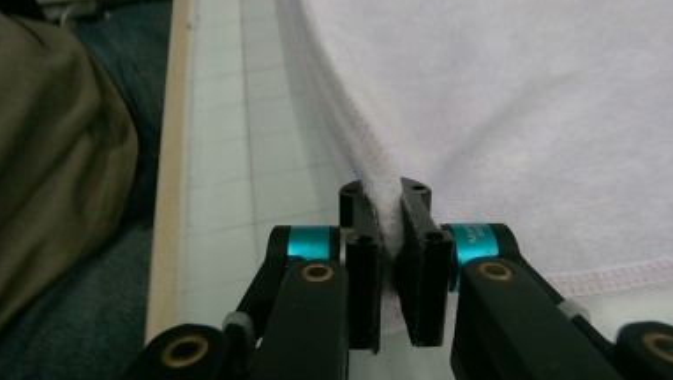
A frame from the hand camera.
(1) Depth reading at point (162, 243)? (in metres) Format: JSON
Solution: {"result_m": 0.126}
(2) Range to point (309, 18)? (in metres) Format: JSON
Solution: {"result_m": 0.177}
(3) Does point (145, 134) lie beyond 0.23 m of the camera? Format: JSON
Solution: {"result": true}
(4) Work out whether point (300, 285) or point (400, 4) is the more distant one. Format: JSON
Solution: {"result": "point (400, 4)"}
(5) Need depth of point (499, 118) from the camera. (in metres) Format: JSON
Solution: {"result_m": 0.156}
